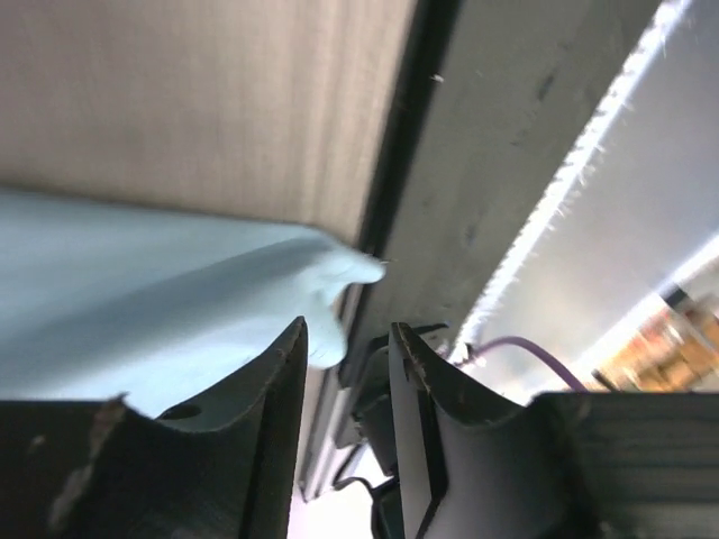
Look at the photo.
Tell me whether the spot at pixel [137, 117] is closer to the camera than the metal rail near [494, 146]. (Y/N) Y.
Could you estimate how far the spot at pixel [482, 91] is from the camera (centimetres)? 18.7 centimetres.
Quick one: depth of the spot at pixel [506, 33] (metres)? 0.169 metres.
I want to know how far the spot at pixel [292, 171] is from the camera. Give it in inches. 7.0 inches.
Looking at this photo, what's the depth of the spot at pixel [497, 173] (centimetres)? 23.4 centimetres.
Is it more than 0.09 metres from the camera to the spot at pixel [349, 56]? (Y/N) Y.
